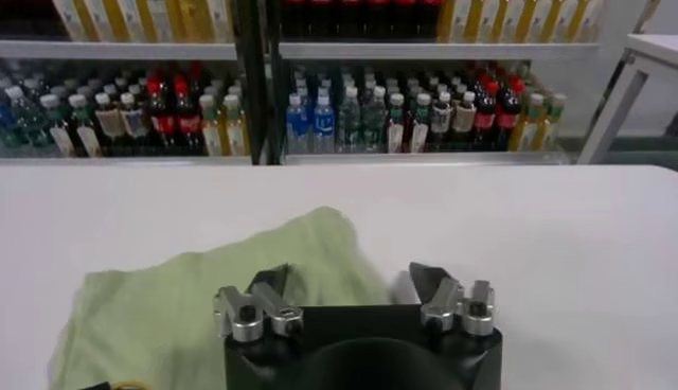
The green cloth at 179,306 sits 0.21 m from the camera.
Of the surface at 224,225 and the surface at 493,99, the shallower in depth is the surface at 224,225.
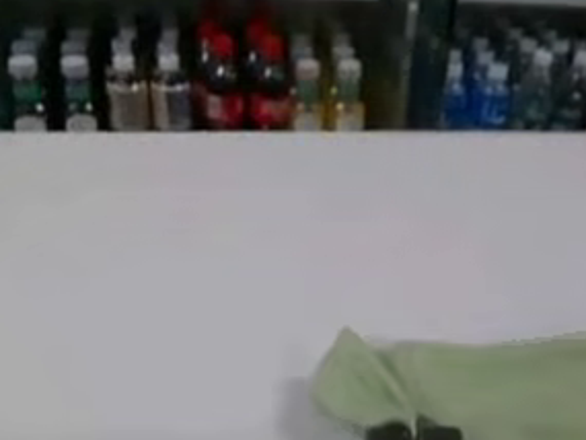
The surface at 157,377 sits 0.25 m from the camera.
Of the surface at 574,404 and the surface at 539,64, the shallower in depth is the surface at 574,404.
